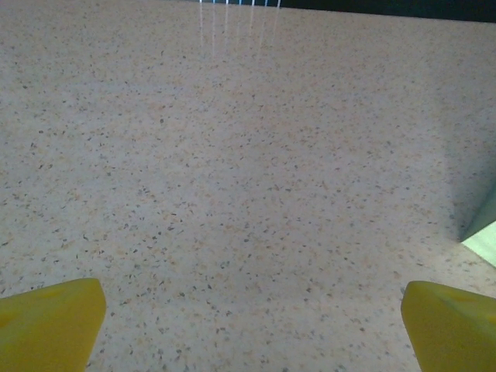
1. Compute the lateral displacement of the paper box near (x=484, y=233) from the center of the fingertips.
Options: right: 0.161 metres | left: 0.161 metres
right: 0.161 metres
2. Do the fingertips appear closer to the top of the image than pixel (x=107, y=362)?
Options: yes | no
yes
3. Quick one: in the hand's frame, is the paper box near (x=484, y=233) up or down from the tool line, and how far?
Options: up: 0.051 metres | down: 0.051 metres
down: 0.051 metres
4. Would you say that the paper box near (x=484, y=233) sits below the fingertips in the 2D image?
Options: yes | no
no
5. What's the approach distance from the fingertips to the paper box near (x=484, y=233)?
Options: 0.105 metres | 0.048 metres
0.105 metres
